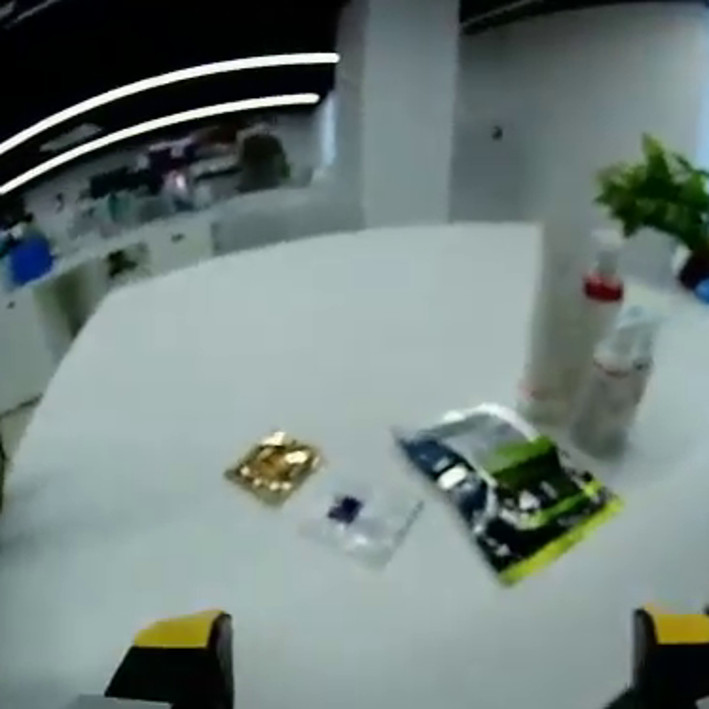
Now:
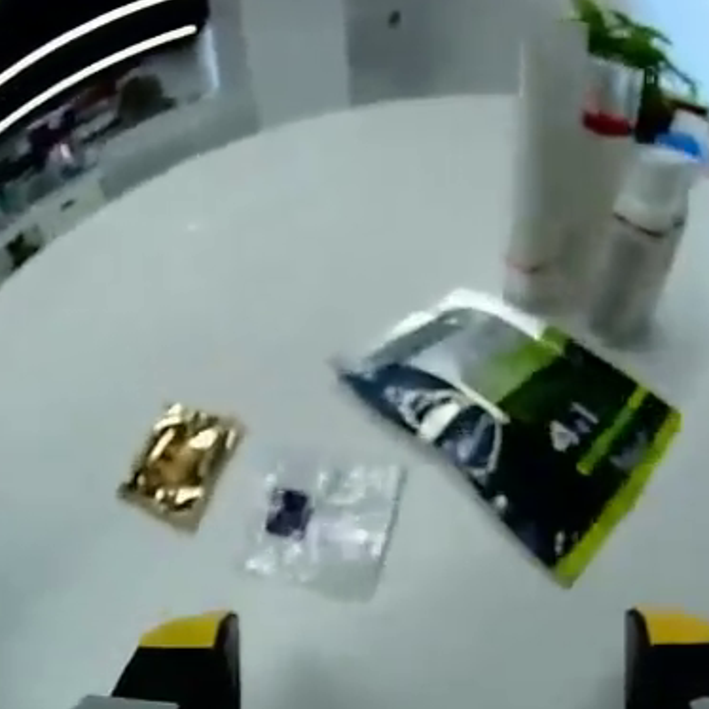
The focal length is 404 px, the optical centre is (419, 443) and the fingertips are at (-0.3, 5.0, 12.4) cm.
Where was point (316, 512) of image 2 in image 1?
[361, 512]
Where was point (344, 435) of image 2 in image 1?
[390, 474]
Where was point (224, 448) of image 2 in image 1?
[310, 466]
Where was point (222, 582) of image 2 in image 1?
[288, 545]
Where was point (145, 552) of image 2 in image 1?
[236, 517]
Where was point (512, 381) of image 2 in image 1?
[505, 463]
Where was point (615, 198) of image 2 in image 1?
[595, 347]
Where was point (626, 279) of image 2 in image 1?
[596, 407]
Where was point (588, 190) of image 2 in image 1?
[584, 340]
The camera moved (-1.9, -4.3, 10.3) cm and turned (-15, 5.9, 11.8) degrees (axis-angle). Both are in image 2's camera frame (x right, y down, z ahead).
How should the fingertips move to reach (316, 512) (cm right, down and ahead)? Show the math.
In image 1: (361, 512)
Lens distortion: small
Corrected for the turn = (361, 512) rotated by (15, -5.9, -11.8) degrees = (324, 421)
Shift in y = 421 - 512 = -91 px
Pixels from centre = 421 - 443 = -22 px
Depth = (focal length * move down - pixels from centre * move ahead) / shift = (404 * (-4.3) - (-22) * 10.3) / (-91) = (-1737.2 - (-226.6)) / (-91) = -1510.6 / (-91) = 16.6 cm
Right of the camera ≈ -4.4 cm
Down from the camera ≈ 2.9 cm
From the fingertips = (right, down, depth) - fingertips = (-4.4, 2.9, 16.6) - (-0.3, 5.0, 12.4) = (-4.1, -2.1, 4.2) cm
Between the fingers? no
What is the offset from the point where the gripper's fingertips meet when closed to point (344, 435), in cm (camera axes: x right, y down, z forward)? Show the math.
In image 1: (390, 474)
Lens distortion: small
Corrected for the turn = (390, 474) rotated by (15, -5.9, -11.8) degrees = (343, 378)
Shift in y = 378 - 435 = -57 px
Pixels from centre = 378 - 443 = -65 px
Depth = (focal length * move down - pixels from centre * move ahead) / shift = (404 * (-4.3) - (-65) * 10.3) / (-57) = (-1737.2 - (-669.5)) / (-57) = -1067.7 / (-57) = 18.7 cm
Right of the camera = (x - centre x) * depth / focal length = (344 - 419) * 18.7 / 404 = -3.5 cm
Down from the camera = (y - centre y) * depth / focal length = (435 - 443) * 18.7 / 404 = -0.4 cm
From the fingertips = (right, down, depth) - fingertips = (-3.5, -0.4, 18.7) - (-0.3, 5.0, 12.4) = (-3.2, -5.4, 6.3) cm
Between the fingers? no
